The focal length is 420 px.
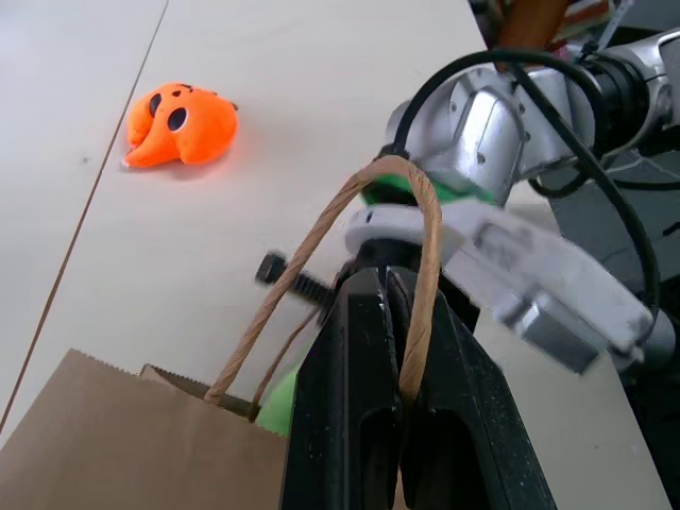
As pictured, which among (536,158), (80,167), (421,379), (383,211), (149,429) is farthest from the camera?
(80,167)

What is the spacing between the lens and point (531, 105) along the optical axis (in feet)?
0.72

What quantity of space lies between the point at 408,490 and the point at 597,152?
25.0 centimetres

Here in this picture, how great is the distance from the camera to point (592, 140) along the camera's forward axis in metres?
0.24

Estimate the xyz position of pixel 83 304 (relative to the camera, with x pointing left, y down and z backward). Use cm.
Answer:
(17.1, 3.2, -27.4)

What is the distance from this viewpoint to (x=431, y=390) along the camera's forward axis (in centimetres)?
5.9

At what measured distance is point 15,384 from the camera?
0.795ft

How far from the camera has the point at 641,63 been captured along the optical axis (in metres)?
0.25

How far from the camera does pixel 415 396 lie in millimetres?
60

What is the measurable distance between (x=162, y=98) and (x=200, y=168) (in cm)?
6.1

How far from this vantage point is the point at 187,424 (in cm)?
10.3

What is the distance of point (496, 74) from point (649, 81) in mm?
111

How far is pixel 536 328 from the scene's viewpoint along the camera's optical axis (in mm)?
116

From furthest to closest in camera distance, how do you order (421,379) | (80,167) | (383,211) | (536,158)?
(80,167) → (536,158) → (383,211) → (421,379)

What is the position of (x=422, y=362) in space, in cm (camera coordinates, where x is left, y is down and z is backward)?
(-1.2, 1.6, -6.2)

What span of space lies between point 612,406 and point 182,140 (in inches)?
14.07

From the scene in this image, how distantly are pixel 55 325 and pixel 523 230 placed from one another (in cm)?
27.9

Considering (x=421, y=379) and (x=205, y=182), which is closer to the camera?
(x=421, y=379)

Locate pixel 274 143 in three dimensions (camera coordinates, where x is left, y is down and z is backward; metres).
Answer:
(0.061, -0.100, -0.375)

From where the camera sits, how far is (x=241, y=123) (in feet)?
1.26

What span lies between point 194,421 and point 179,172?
28.2cm

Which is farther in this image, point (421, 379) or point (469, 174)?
point (469, 174)
